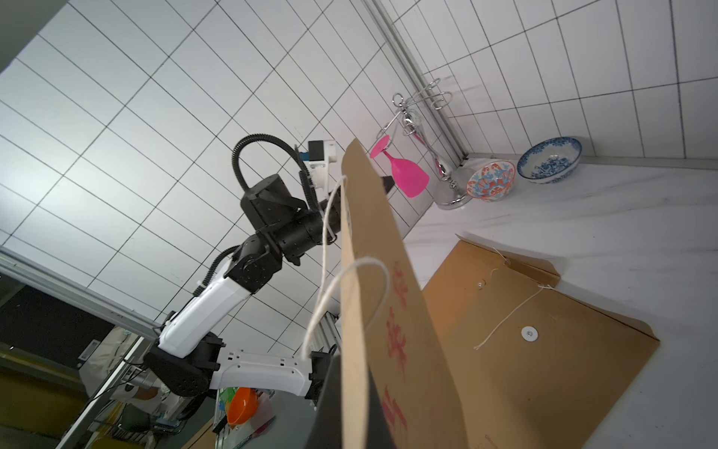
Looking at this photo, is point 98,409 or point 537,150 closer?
point 537,150

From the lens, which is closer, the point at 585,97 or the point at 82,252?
the point at 585,97

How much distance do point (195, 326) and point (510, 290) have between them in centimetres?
59.9

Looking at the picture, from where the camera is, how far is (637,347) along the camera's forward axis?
0.350m

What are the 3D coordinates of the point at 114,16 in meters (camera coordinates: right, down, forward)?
(-0.493, -0.408, 0.527)

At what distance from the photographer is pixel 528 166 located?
0.624 meters

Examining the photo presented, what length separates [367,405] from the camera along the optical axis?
0.221 ft

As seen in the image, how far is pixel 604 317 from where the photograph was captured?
38.9 centimetres

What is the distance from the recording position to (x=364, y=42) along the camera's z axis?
0.727 metres

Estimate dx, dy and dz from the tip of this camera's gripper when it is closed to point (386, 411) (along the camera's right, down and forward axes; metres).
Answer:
(0.015, 0.022, 0.009)

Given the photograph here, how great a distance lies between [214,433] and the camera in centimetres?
94.5

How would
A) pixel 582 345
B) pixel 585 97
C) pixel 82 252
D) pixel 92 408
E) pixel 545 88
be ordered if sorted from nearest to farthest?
pixel 582 345
pixel 585 97
pixel 545 88
pixel 82 252
pixel 92 408

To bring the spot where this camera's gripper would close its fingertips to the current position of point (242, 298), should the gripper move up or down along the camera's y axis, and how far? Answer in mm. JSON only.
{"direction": "down", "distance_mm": 66}

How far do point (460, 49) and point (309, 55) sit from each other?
1.270 ft

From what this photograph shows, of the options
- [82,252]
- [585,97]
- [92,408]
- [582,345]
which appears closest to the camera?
[582,345]

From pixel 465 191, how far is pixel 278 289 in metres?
0.647

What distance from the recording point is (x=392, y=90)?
2.598 ft

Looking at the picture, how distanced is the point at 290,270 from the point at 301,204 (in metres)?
0.451

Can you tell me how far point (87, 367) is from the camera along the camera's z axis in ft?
2.350

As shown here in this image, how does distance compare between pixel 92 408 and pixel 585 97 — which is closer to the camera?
pixel 585 97

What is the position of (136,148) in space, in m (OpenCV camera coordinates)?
(-0.499, -0.166, 0.590)

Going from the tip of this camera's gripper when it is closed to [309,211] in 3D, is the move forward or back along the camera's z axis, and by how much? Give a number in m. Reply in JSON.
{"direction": "forward", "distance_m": 0.318}

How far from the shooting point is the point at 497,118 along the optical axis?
0.687 m

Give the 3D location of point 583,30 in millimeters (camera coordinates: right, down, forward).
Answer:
(391, -300, 417)

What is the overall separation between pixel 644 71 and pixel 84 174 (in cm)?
109.0

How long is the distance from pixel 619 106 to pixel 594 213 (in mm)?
184

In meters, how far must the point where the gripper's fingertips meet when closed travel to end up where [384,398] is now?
0.024
